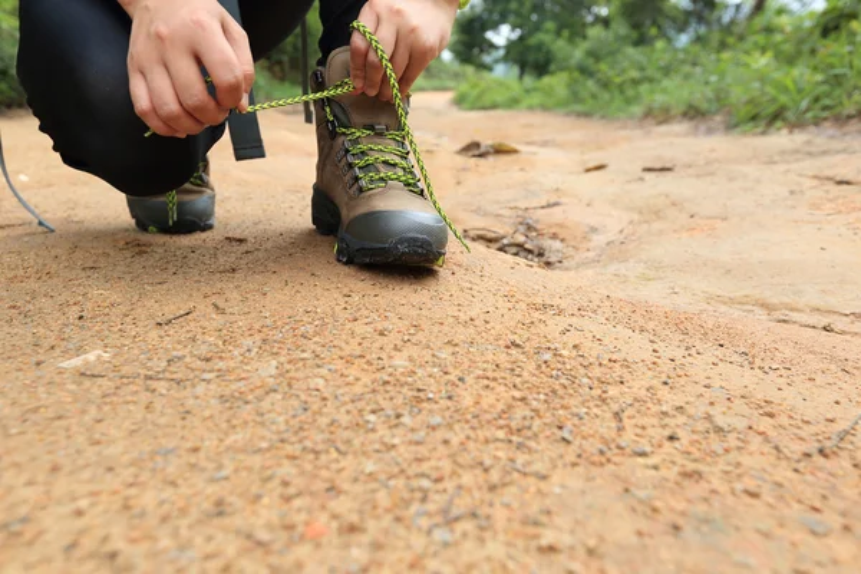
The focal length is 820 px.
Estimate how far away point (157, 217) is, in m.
0.879
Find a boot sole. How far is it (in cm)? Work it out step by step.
Position in the image: (370, 250)
Opposite edges: (312, 218), (441, 264)
Span in pixels = √((441 - 312)² + (264 - 218)²) = 137 px
Real span ≈ 11.6 cm
Distance = focal length × real span / span in pixels = 820 × 11.6 / 137 = 69.4 cm
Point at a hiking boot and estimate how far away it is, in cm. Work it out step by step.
Position in the image: (369, 180)
Opposite edges: (326, 65), (401, 263)
Span in pixels = √((401 - 326)² + (263 - 65)²) = 212 px
Real span ≈ 19.2 cm
Distance = focal length × real span / span in pixels = 820 × 19.2 / 212 = 74.3 cm
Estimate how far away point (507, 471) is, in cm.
46.2
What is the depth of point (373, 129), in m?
0.763
